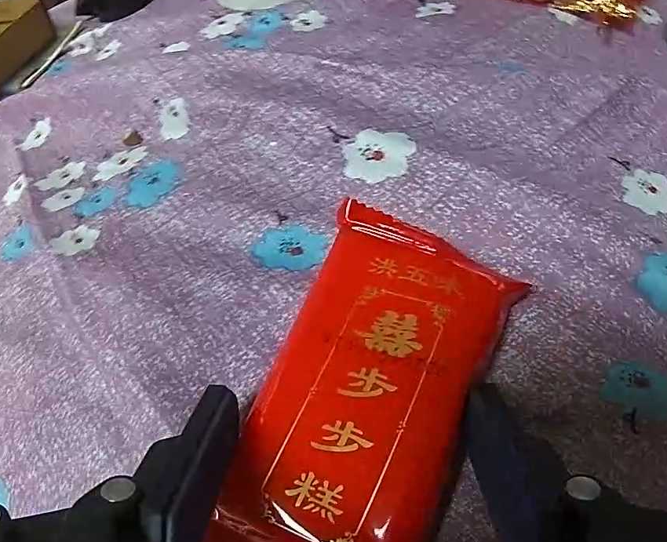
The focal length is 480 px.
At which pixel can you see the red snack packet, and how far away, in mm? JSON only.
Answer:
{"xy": [373, 415], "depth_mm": 111}

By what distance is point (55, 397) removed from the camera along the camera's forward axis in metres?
0.14

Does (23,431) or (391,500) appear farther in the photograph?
(23,431)

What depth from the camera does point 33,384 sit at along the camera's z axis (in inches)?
5.66

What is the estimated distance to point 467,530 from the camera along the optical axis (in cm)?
10.4

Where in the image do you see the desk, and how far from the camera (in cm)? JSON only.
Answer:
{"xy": [530, 132], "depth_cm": 16.9}

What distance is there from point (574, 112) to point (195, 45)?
21.0 cm

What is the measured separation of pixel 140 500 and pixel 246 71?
18.2 cm

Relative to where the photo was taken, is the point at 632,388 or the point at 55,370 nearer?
the point at 632,388

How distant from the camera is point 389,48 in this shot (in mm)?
221

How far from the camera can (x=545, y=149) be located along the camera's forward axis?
164 millimetres

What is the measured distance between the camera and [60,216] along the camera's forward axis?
188mm

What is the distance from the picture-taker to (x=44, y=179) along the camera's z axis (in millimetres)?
208

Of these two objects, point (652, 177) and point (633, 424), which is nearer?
point (633, 424)

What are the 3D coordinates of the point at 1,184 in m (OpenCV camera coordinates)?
(-0.182, -0.047, 0.217)

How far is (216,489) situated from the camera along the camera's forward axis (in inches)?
3.65

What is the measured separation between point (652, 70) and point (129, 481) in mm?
273

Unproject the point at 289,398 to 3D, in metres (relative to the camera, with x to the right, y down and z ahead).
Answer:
(-0.011, 0.031, 0.116)

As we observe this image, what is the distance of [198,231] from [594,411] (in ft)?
0.46
